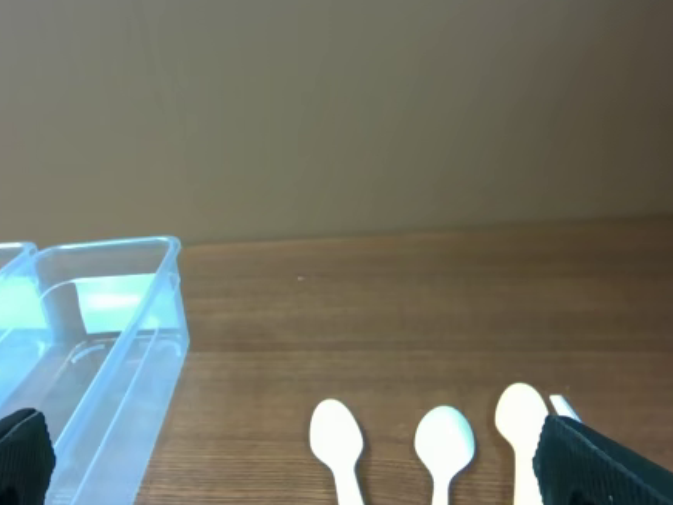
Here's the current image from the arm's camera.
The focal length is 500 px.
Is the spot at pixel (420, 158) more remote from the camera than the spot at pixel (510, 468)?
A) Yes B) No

A)

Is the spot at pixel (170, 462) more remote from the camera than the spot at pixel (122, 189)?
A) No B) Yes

A)

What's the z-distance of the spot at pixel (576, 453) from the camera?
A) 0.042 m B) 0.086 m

B)

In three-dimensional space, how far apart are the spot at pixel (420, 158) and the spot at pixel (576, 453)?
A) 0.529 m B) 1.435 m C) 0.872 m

A)

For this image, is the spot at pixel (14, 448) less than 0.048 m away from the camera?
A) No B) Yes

A)

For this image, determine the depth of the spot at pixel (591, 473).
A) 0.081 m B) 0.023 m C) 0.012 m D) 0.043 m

A)

